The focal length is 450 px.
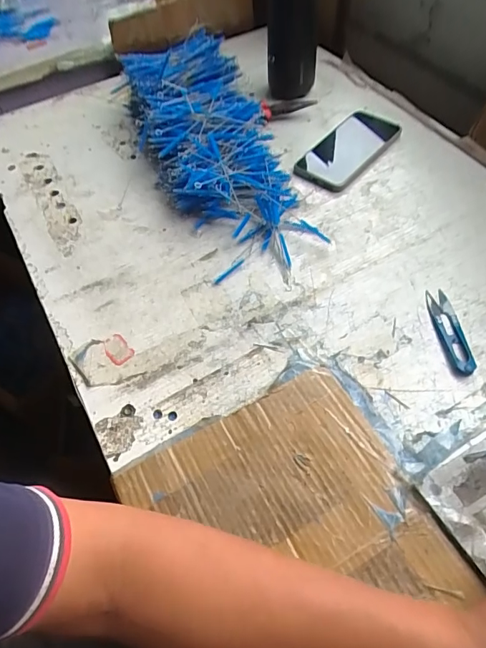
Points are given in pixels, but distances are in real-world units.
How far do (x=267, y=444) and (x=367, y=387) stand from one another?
11.2 centimetres

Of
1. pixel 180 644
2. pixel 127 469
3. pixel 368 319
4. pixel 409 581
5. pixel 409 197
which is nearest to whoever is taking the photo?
pixel 180 644

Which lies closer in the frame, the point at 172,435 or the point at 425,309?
the point at 172,435

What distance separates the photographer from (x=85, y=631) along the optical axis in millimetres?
279

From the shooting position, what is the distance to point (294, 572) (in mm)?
291

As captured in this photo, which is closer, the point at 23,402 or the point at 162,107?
the point at 162,107

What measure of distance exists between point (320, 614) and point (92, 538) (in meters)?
0.150

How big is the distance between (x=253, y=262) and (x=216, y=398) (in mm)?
176

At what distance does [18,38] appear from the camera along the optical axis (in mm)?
832

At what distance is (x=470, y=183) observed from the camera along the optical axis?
1.934 feet

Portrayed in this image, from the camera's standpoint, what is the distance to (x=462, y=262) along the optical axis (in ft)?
1.683

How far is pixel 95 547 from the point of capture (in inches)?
10.92

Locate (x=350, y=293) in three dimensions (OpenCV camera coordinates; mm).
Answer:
(118, -33, 492)

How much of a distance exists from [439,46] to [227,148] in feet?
1.710

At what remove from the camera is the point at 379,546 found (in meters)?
0.344

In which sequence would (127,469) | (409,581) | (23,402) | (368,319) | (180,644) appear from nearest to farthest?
(180,644), (409,581), (127,469), (368,319), (23,402)

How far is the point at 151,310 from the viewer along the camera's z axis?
49.3cm

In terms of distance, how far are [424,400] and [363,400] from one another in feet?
0.184

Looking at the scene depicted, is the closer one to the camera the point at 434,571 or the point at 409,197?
the point at 434,571

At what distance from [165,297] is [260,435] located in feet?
0.635

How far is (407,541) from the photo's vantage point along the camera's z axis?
1.133ft

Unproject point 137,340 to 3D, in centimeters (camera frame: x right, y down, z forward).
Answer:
(-11.1, 1.7, 47.0)

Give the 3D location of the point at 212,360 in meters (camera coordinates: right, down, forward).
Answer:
(-0.030, 0.037, 0.450)
